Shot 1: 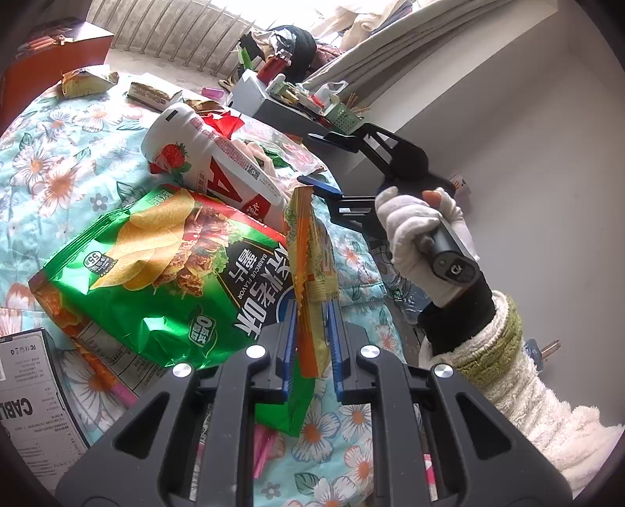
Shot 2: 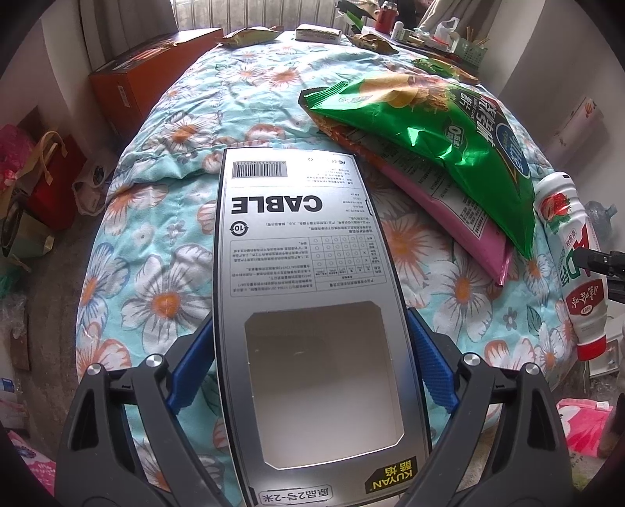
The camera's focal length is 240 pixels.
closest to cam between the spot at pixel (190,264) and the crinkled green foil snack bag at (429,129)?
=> The spot at pixel (190,264)
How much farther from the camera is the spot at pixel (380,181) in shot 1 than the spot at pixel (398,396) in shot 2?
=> 148.4 centimeters
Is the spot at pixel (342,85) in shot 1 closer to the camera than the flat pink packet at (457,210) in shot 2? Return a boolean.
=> False
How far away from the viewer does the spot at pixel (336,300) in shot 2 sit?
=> About 9.6 centimeters
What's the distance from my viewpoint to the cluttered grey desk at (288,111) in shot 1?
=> About 92.5 centimeters
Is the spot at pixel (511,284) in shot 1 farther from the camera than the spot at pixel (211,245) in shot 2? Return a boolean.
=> True
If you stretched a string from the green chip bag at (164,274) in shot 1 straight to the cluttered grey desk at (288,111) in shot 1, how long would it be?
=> About 100.9 centimeters
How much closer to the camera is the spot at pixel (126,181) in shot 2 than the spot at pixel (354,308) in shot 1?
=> 17.6 centimeters
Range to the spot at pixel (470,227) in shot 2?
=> About 13.7 centimeters
